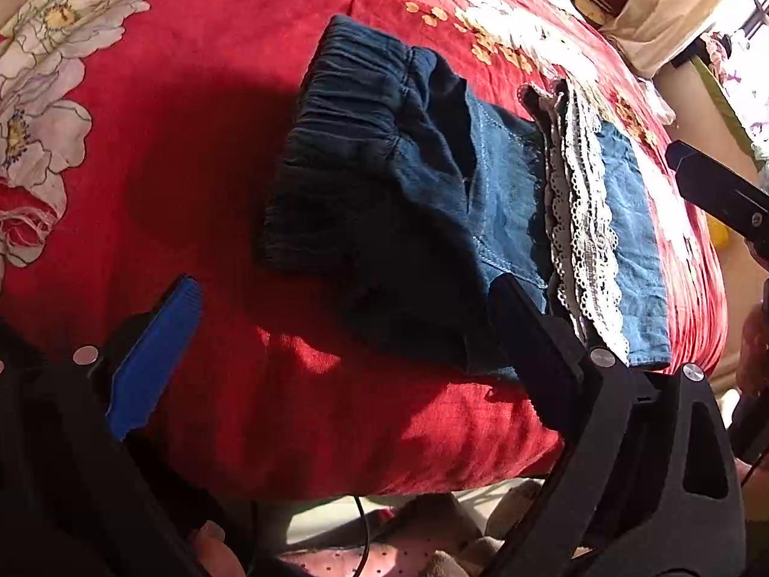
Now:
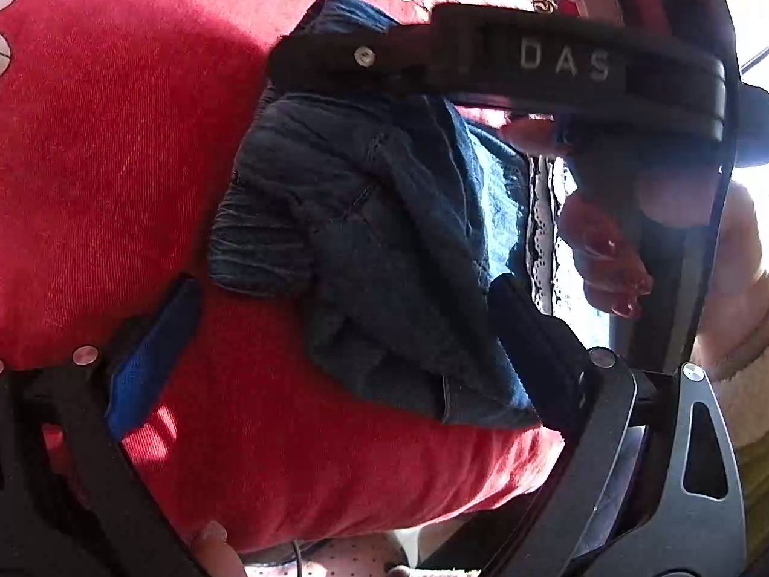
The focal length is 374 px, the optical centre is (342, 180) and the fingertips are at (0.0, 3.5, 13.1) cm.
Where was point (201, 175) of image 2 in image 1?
[250, 186]
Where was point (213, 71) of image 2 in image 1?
[250, 109]
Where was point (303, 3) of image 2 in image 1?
[317, 36]
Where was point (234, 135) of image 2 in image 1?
[273, 154]
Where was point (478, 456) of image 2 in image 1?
[518, 411]
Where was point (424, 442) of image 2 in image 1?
[459, 396]
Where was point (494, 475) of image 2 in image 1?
[538, 431]
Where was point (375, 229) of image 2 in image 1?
[389, 221]
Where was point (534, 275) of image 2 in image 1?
[554, 240]
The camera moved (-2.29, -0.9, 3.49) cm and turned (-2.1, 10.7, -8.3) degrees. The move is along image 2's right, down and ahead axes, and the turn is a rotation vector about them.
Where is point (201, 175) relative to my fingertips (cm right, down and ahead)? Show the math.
Match in image 1: (250, 186)
Lens distortion: too large to triangulate
Depth by eye ≈ 11.3 cm
Right of the camera ≈ -4.5 cm
Down from the camera ≈ -0.2 cm
Offset = (right, down, depth) − fingertips = (-4.5, -0.2, 11.3) − (0.0, 3.5, 13.1) = (-4.5, -3.7, -1.8) cm
Between the fingers? no
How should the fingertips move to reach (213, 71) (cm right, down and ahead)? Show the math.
Match in image 1: (250, 109)
Lens distortion: too large to triangulate
Depth by eye ≈ 13.2 cm
Right of the camera ≈ -4.9 cm
Down from the camera ≈ -4.2 cm
Offset = (right, down, depth) − fingertips = (-4.9, -4.2, 13.2) − (0.0, 3.5, 13.1) = (-4.9, -7.7, 0.1) cm
Between the fingers? no
